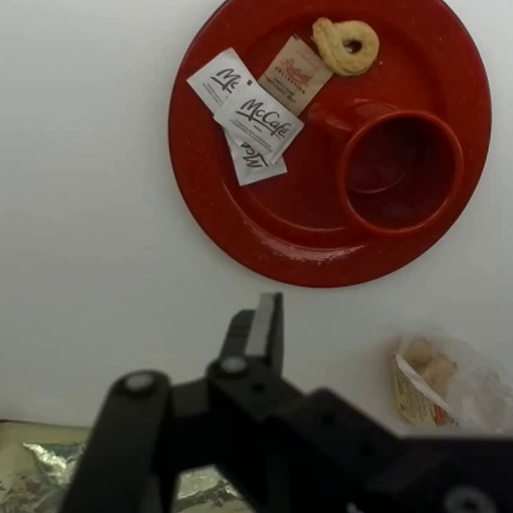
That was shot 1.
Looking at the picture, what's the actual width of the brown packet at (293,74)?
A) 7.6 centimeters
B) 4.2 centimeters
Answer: B
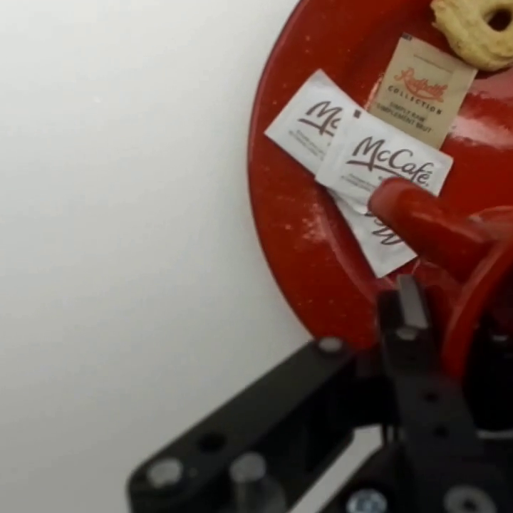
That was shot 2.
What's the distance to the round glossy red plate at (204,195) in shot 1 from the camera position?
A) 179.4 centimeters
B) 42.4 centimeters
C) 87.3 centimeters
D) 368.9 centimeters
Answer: B
